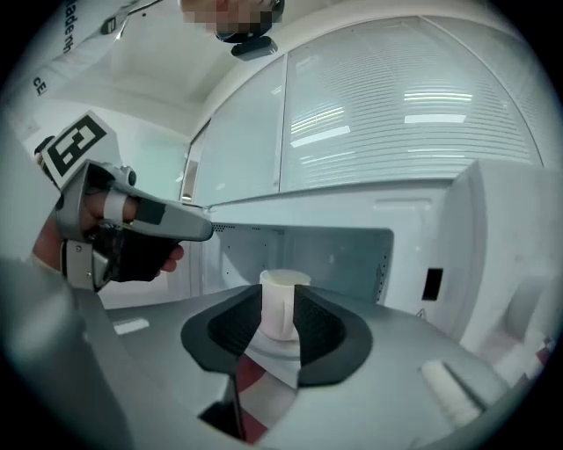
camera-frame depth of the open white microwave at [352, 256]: 0.326 m
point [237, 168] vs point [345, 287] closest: Point [345, 287]
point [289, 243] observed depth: 0.442 m
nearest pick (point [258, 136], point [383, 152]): Point [383, 152]
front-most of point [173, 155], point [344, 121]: Point [344, 121]
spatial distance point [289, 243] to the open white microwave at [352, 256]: 0.200 m
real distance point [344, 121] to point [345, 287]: 0.579 m
